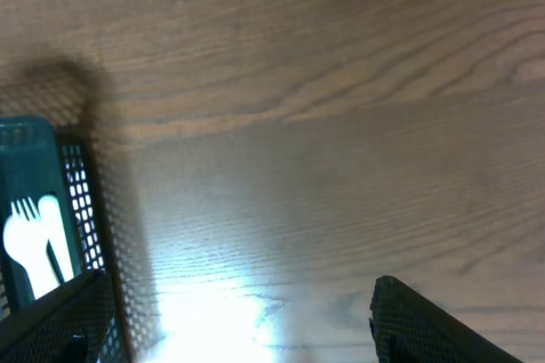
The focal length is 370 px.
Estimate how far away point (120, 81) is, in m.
0.372
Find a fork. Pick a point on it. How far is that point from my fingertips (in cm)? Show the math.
Where the fingertips would meet: pixel (238, 302), depth ≈ 9.5 cm
Fork: pixel (25, 234), depth ≈ 37.2 cm
Ahead = object depth − fingertip depth = 37.2 − 9.5 = 27.7 cm
Right of the fingertips ≈ -21.5 cm
Down from the fingertips ≈ 3.4 cm
Straight-line distance = √(ahead² + right² + down²) = √(27.7² + (-21.5)² + 3.4²) = 35.2 cm
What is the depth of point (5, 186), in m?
0.377
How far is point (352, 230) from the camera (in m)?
0.368
